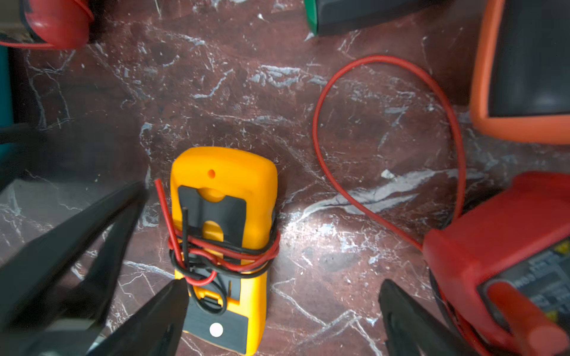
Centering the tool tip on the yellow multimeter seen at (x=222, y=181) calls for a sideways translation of 3.3 centimetres to the left.
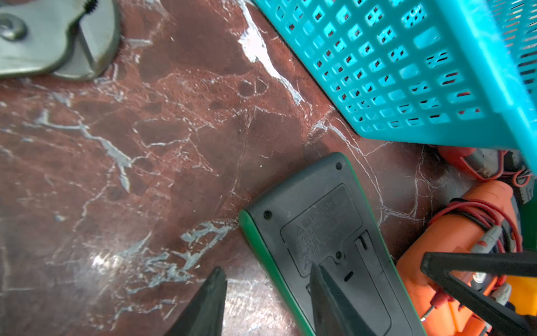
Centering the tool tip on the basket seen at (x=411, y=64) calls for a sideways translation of 7.7 centimetres to the right.
